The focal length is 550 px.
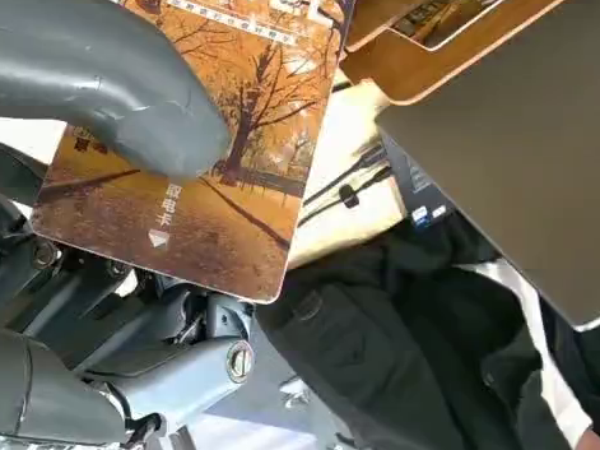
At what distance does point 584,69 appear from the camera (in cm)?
41.9

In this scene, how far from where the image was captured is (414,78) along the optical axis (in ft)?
0.87

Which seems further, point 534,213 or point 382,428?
point 382,428

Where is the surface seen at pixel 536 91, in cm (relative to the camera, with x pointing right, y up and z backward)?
(16.5, 9.5, -42.6)

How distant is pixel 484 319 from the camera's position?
644 millimetres

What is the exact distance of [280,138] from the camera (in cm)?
12.8

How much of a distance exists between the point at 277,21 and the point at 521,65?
366 mm

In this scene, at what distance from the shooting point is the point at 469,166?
0.41 m

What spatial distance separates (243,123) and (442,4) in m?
0.14

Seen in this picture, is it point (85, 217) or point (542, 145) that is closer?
point (85, 217)

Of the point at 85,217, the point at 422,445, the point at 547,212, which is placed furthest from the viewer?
the point at 422,445

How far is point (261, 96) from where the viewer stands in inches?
5.02

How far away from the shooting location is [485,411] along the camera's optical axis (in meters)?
0.58

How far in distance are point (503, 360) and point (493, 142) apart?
0.28 metres

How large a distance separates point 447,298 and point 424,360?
0.280ft

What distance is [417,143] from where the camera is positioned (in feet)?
1.46

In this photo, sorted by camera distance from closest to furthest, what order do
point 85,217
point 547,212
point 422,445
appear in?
point 85,217 < point 547,212 < point 422,445

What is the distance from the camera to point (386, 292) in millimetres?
656

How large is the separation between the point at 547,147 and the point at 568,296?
0.380ft

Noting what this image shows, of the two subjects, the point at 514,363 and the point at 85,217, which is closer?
the point at 85,217

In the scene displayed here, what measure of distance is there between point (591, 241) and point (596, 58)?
15.7cm

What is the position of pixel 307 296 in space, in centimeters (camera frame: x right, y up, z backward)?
(0.6, -8.1, -63.0)

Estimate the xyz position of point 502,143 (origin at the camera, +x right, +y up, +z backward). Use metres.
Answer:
(0.136, 0.056, -0.408)
